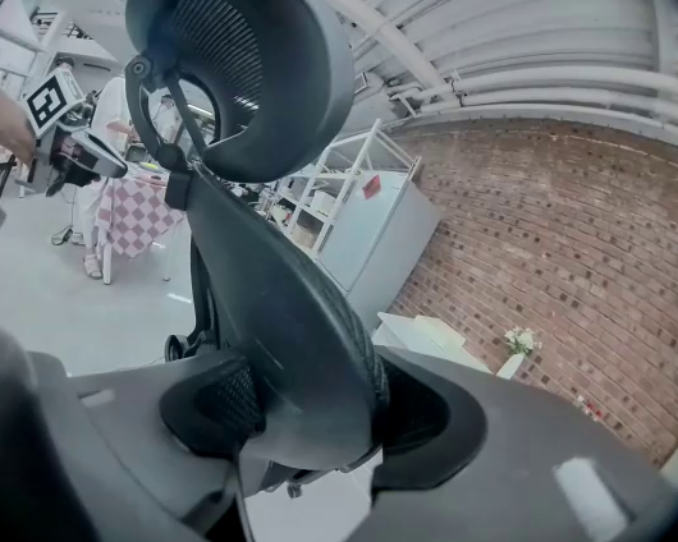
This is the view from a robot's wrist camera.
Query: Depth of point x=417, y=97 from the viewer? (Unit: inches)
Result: 56.3
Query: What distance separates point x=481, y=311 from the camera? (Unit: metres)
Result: 1.103
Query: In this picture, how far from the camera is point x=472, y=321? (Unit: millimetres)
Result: 1133
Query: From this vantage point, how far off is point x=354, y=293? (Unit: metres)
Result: 1.363
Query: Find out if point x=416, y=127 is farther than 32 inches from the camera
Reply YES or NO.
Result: YES
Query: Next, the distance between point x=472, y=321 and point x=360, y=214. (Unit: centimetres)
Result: 106.8
